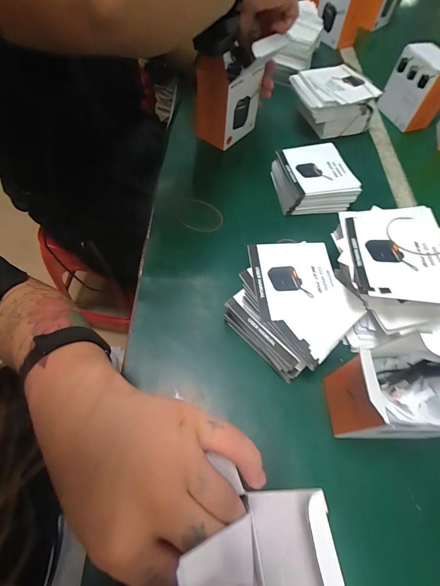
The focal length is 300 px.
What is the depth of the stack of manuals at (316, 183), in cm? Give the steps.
Opposite edges: (273, 183), (361, 183)
Physical span ≈ 14.4 cm
Span in pixels = 361 − 273 = 88 px
Distance from the camera = focal length × physical span ÷ span in pixels = 300 × 14.4 ÷ 88 = 49.1 cm
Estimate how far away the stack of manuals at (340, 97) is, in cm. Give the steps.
Opposite edges: (294, 91), (381, 91)
Physical span ≈ 16.5 cm
Span in pixels = 381 − 294 = 87 px
Distance from the camera = focal length × physical span ÷ span in pixels = 300 × 16.5 ÷ 87 = 56.9 cm
